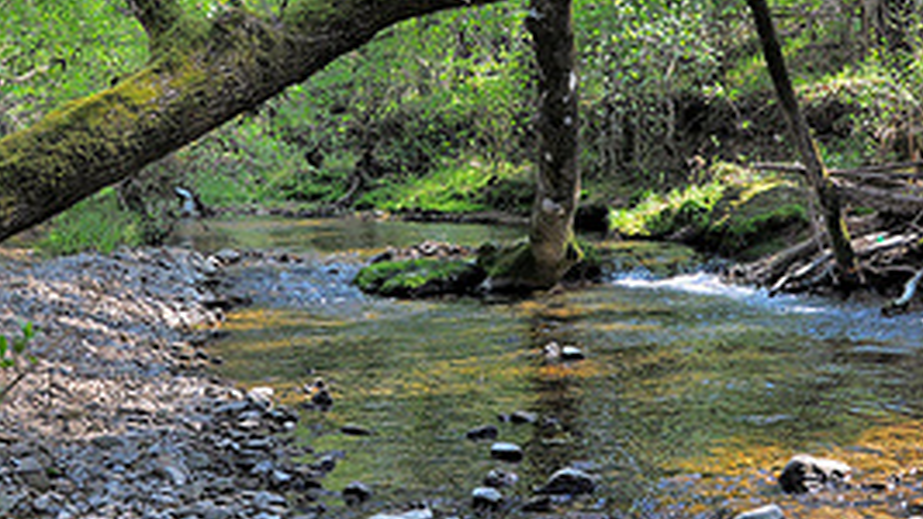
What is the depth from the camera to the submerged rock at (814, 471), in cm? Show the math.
Edges: (778, 484), (850, 466)
Physical size parallel to the image plane ≈ 34.5 cm
Apparent size = √((850 - 778)² + (484 - 466)²) = 74 px
Focal length ≈ 980 px
Distance from the camera = focal length · physical size / apparent size = 980 · 34.5 / 74 = 456.9 cm
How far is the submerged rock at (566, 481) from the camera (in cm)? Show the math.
Edges: (537, 490), (595, 485)
Physical size parallel to the image plane ≈ 27.4 cm
Apparent size = √((595 - 537)² + (490 - 485)²) = 58 px
Distance from the camera = focal length · physical size / apparent size = 980 · 27.4 / 58 = 463.0 cm
